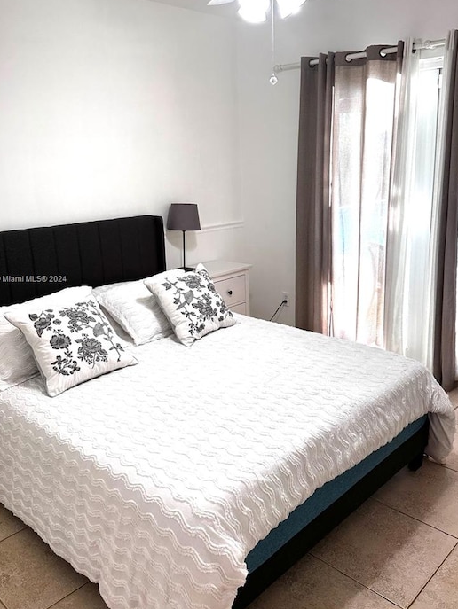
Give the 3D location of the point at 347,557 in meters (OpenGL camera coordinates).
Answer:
(0.48, -1.01, -2.20)

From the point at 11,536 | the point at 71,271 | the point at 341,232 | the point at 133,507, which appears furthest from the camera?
the point at 341,232

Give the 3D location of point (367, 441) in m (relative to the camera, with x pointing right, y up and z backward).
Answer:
(0.56, -0.55, -2.19)

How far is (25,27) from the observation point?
9.95 feet

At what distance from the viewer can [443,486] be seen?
261 centimetres

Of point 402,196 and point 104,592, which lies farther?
point 402,196

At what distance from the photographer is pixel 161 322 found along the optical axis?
313cm

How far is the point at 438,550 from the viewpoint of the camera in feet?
7.24

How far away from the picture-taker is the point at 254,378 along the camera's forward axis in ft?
8.24

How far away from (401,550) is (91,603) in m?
1.22

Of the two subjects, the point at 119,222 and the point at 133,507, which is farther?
the point at 119,222

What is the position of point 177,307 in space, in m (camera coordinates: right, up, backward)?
(-0.29, -0.01, -3.07)

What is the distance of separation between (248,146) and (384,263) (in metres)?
1.57

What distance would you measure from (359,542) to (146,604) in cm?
99

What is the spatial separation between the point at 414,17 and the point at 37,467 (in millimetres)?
3374

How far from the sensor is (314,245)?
4031 mm

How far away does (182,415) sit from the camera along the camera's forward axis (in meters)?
2.17

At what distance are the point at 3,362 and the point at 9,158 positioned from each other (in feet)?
4.15

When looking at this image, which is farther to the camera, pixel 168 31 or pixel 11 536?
pixel 168 31

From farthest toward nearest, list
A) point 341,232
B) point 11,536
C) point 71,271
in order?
1. point 341,232
2. point 71,271
3. point 11,536

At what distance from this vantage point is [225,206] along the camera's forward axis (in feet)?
14.7

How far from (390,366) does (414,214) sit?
1493mm

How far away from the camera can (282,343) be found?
2.95 meters
